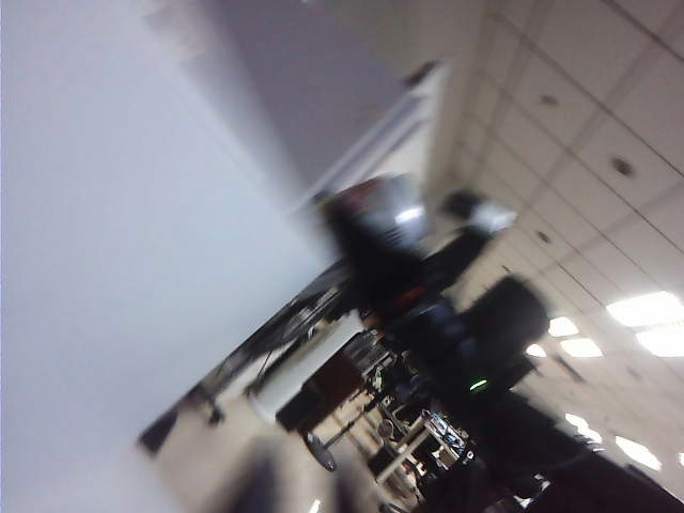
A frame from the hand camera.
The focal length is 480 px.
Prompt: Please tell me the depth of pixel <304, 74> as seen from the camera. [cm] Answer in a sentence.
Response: Pixel <304, 74> lies at roughly 104.6cm from the camera.

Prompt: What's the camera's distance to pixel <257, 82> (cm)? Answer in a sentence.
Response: The distance between the lens and pixel <257, 82> is 104.8cm.

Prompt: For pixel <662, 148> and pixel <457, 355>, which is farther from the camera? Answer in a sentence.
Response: Ranking pixel <662, 148> and pixel <457, 355> by depth, the farther comes out as pixel <662, 148>.

